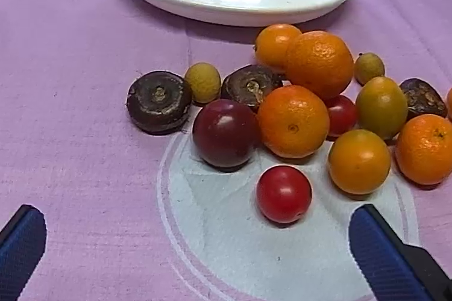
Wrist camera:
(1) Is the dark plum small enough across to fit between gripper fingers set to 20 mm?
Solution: no
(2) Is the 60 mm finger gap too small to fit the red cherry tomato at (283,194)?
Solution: no
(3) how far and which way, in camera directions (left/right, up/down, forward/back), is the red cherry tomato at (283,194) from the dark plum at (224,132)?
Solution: right: 29 mm; down: 31 mm; back: 20 mm
